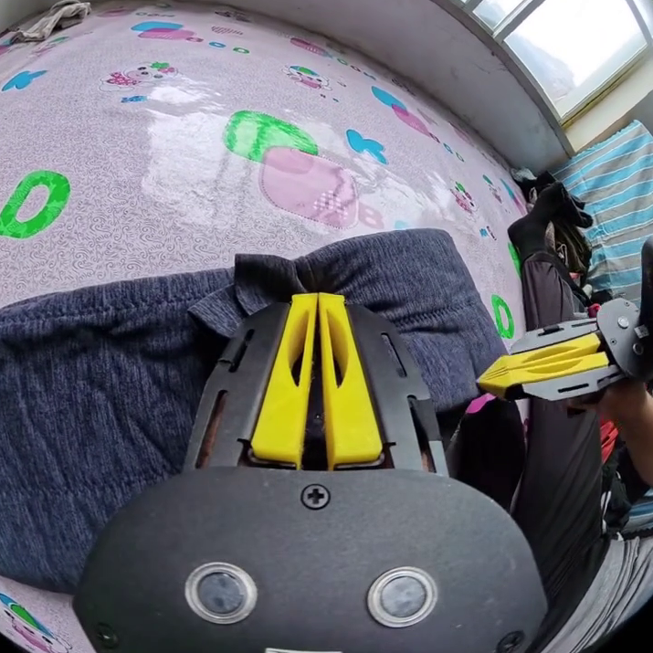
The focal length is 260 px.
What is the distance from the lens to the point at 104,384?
111mm

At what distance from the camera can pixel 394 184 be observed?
1.261 ft

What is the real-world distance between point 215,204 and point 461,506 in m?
0.28

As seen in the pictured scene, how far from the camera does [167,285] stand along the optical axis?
0.14 meters

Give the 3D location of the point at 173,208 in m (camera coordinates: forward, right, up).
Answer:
(0.199, -0.144, 0.109)

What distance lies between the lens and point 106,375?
11.3 centimetres

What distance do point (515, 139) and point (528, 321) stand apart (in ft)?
4.40

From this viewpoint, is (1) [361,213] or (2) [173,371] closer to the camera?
(2) [173,371]

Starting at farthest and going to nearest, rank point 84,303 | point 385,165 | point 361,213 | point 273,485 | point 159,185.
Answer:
1. point 385,165
2. point 361,213
3. point 159,185
4. point 84,303
5. point 273,485

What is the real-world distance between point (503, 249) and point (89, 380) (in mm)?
773

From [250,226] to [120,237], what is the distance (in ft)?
0.41

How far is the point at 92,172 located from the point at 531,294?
0.80 meters

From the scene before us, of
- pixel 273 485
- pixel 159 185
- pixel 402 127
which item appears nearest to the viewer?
pixel 273 485

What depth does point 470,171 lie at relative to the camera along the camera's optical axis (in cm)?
65.4

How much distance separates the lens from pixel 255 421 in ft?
0.23

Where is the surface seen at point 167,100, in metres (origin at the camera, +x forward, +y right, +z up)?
(0.226, -0.219, 0.311)

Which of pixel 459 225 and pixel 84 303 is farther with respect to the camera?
pixel 459 225

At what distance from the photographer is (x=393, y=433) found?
0.07m

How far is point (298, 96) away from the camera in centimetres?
35.8

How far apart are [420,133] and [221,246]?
673 millimetres

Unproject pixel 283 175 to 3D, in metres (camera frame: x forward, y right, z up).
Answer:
(0.274, -0.050, 0.181)

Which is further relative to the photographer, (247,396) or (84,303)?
(84,303)

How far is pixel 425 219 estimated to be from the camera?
0.39 m
